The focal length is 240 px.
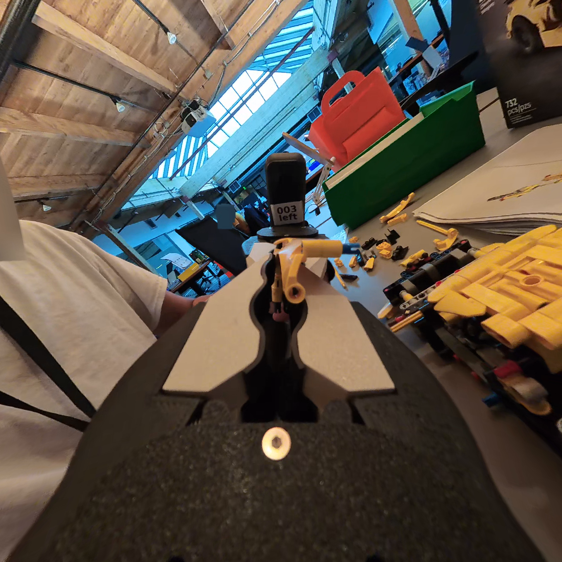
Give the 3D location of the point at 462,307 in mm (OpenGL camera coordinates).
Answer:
(90, -13, -117)

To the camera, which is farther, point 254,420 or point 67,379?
point 67,379

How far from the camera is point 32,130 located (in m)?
2.871

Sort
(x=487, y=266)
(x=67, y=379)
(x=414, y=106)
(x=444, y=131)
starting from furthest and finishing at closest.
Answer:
(x=414, y=106) → (x=444, y=131) → (x=67, y=379) → (x=487, y=266)

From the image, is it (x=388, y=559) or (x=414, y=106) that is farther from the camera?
(x=414, y=106)

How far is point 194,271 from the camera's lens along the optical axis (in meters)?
3.389

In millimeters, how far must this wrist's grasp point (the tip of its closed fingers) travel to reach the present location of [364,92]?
1010

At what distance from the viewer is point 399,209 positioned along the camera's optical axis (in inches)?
16.74

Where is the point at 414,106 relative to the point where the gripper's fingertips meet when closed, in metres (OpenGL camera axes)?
(0.708, 0.906, -1.096)

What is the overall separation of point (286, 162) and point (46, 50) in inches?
163.53

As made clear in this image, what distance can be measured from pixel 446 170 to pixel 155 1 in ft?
14.540

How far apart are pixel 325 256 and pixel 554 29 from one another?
460 millimetres

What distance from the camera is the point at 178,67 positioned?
4040 mm

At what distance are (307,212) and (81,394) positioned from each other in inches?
40.49

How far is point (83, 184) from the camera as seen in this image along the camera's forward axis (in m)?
4.545

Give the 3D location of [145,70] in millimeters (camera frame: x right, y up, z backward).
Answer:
(-2003, 3123, -3497)

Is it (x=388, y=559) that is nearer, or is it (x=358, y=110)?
(x=388, y=559)

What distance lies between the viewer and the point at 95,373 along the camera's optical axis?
0.909 ft

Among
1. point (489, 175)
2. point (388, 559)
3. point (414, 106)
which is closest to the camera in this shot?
point (388, 559)

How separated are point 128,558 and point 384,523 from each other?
0.041 metres

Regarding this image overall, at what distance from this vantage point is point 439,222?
306 millimetres

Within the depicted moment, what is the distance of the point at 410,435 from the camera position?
0.054 m

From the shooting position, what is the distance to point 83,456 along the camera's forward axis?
5.1cm

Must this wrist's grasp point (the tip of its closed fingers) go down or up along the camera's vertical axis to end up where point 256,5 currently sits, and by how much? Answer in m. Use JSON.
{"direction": "up", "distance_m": 4.496}

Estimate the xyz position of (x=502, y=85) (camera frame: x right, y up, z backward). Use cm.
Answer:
(34.1, 30.3, -36.4)

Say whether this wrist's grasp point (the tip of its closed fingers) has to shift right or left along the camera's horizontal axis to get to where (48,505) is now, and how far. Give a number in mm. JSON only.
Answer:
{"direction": "left", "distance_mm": 43}

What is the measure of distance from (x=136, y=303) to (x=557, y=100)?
684mm
